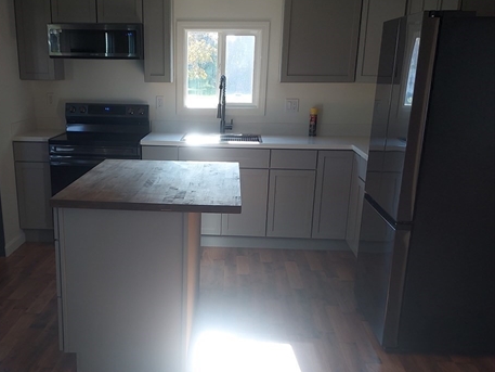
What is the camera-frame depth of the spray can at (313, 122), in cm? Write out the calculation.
Edges: (314, 107), (312, 137)
True size across the line of sight ≈ 26.4 cm
Size in the image = √((314 - 312)² + (137 - 107)²) = 30 px
Focal length ≈ 580 px
Distance from the camera = focal length × true size / size in the image = 580 × 26.4 / 30 = 510.4 cm
